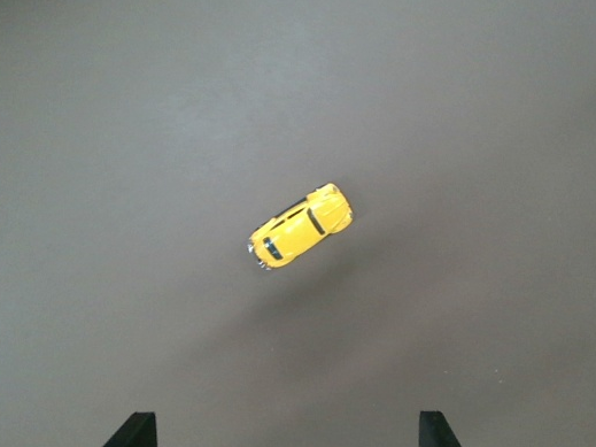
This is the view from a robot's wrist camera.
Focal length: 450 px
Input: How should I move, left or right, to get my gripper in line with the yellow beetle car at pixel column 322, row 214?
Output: right
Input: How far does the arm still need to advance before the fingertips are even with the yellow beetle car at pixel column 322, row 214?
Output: roughly 281 mm
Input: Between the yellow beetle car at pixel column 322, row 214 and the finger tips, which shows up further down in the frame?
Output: the finger tips
